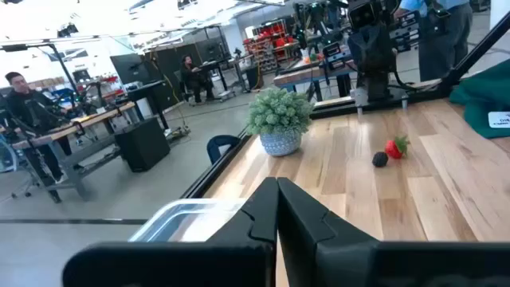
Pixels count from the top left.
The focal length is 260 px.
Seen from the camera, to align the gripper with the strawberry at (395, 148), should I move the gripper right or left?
Right
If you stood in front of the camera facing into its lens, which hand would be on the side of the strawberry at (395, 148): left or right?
Left
